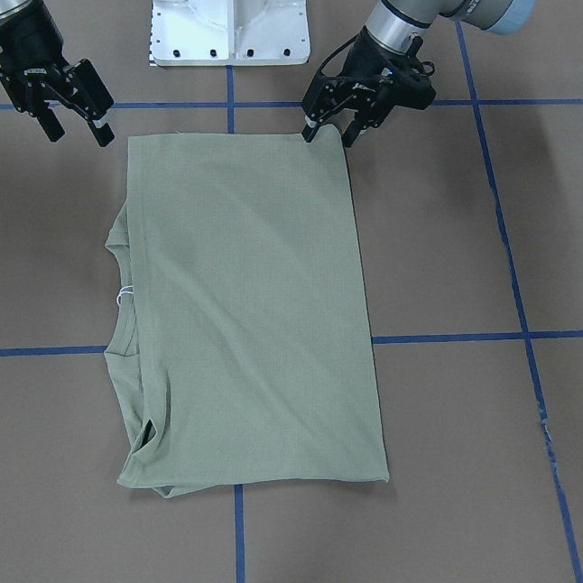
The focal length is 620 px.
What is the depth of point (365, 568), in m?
0.73
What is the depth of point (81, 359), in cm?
81.5
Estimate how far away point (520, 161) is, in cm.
98.0
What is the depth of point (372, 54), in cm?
81.5
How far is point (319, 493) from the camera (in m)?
0.76
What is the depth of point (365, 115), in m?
0.91
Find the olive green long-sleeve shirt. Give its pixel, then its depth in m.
(240, 343), 0.808 m
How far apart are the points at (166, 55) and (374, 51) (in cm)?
37.6
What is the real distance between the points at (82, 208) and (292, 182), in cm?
31.0
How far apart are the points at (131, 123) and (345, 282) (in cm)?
41.9
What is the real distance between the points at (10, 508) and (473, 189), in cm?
77.0
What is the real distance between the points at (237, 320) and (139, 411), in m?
0.17
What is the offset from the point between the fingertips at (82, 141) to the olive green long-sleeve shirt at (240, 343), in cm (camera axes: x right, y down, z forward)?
19.5, 25.6, 3.0
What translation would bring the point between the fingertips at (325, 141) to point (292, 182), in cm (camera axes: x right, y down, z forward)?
-5.0, 6.7, -2.7
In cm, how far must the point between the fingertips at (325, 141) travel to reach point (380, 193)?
11.6
